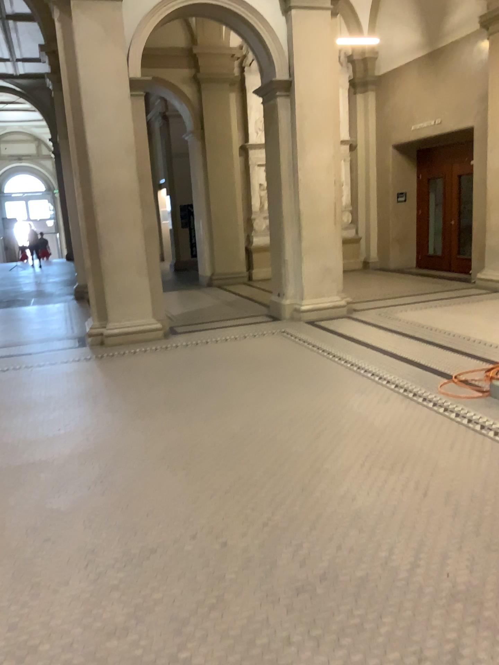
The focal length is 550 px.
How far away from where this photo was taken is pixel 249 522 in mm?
2770

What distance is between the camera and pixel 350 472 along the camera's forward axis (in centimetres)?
323

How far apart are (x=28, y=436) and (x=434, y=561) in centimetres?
290

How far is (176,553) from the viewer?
2.54m

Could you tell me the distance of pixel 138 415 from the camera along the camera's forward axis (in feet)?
14.2

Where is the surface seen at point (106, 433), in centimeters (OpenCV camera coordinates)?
(-102, 78, 399)

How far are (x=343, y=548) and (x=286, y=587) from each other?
1.21 ft

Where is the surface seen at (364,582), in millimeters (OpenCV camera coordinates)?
(473, 1053, 2275)

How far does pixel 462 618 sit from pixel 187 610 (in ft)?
3.41

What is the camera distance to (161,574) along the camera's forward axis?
240cm

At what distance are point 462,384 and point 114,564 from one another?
3.20m

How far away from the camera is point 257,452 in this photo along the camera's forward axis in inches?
141

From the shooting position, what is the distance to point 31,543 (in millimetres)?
2682

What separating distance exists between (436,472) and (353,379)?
1.79 m

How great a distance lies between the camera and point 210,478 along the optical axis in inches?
128

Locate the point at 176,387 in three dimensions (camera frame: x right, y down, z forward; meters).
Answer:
(-0.64, 0.56, 4.98)

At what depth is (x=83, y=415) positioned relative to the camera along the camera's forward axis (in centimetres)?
438
